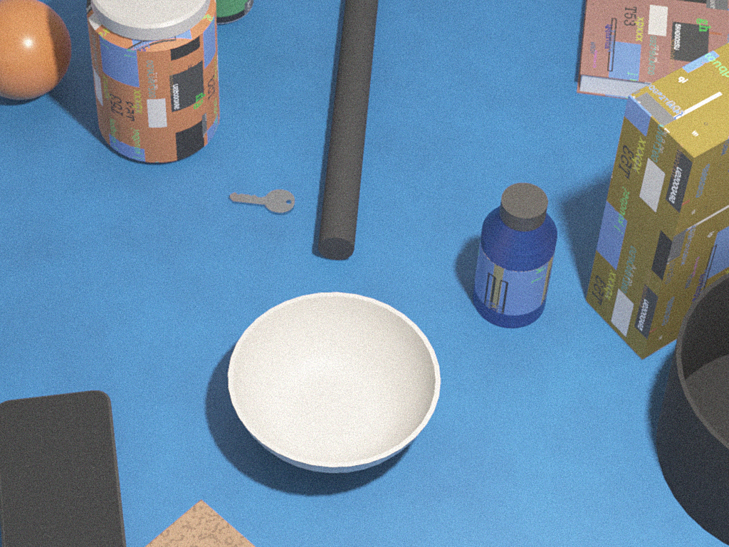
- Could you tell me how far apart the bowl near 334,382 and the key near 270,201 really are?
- 0.5 feet
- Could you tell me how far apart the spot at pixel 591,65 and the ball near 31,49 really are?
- 1.3 feet
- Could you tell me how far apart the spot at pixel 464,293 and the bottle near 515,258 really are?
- 0.3 feet
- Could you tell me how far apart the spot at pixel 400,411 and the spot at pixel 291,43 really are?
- 1.1 feet
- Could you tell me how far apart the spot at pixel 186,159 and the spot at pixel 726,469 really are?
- 1.5 feet
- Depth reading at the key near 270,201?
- 4.5 feet
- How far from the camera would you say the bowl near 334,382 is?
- 4.2 feet
